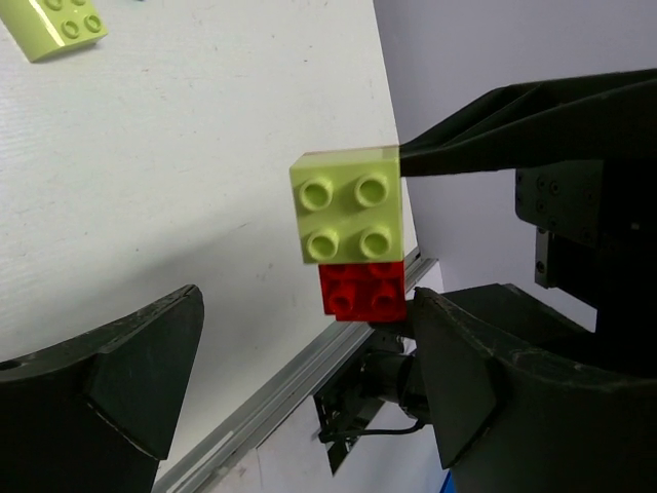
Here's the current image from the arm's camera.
With the camera looking straight north, which compass direction, west or east, leads from the yellow-green lego at [48, 28] toward the red lego at [359, 292]? East.
Drawing a vertical line through the red lego at [359, 292], how many of the yellow-green lego at [48, 28] and the red lego at [359, 292] lie strictly to its right in the picture: one or none? None.
